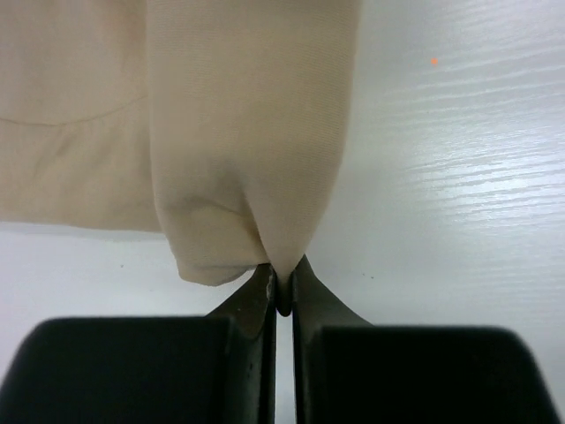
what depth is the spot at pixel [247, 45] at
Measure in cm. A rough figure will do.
Approximately 15cm
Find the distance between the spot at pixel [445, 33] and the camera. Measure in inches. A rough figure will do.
Approximately 6in
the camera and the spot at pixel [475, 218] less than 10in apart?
Yes
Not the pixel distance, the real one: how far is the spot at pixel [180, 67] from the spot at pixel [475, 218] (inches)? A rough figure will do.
Approximately 6in
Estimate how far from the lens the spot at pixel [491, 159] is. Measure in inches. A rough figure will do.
Approximately 6in
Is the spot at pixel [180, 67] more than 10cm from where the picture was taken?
Yes
